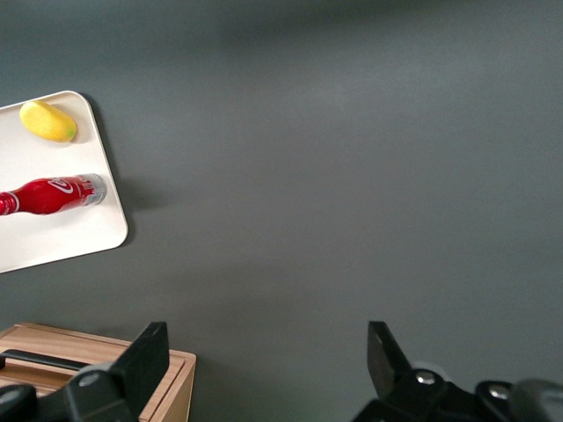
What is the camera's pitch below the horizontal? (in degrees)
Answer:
~81°
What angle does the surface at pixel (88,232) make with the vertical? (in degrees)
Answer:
~90°
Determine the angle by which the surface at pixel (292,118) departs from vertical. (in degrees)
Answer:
~90°
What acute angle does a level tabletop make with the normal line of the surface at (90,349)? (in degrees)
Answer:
~1°
